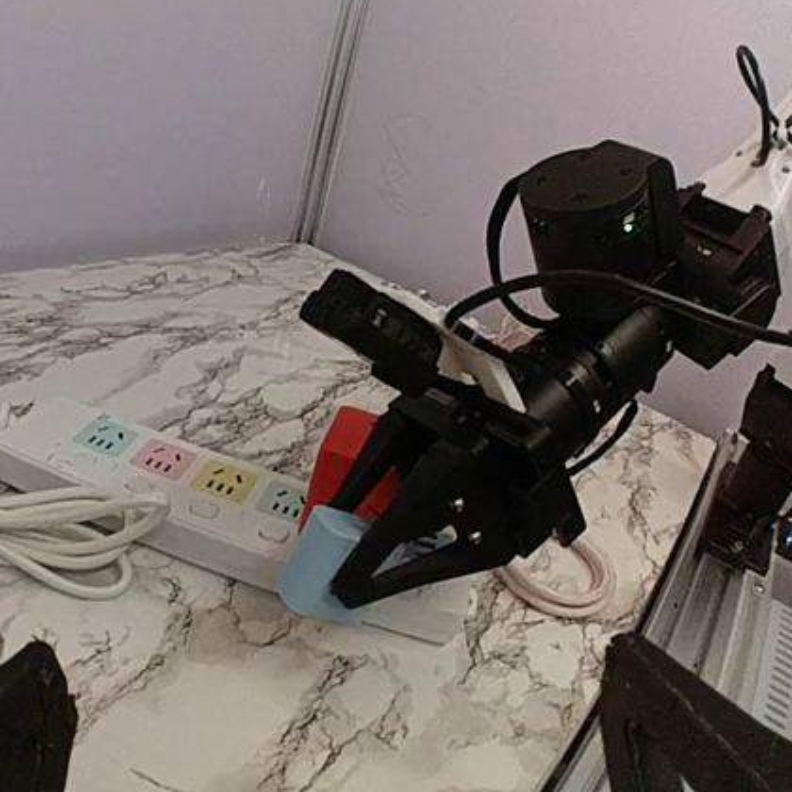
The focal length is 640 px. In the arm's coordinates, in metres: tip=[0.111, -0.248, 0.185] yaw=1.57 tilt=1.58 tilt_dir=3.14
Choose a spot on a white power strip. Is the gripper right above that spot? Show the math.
White power strip: pixel (234, 510)
Going straight down, the gripper lands: below the picture
Gap right in the picture ≈ -0.023 m
Gap up in the picture ≈ 0.226 m
Picture right, in the arm's axes = (cos(yaw), sin(yaw)) = (cos(1.57), sin(1.57)) = (0.001, 1.000)
Picture up, in the arm's axes = (-sin(yaw), cos(yaw)) = (-1.000, 0.001)
Move = gap right × picture right + gap up × picture up = -0.023 × (0.001, 1.000) + 0.226 × (-1.000, 0.001) = (-0.226, -0.023) m
Goal = tip + move = (0.111, -0.248) + (-0.226, -0.023) = (-0.115, -0.271) m
Length of the move = √((-0.226)² + (-0.023)²) = 0.227 m
Lined up (within 0.02 m)? 0.227 ≥ 0.02, so no
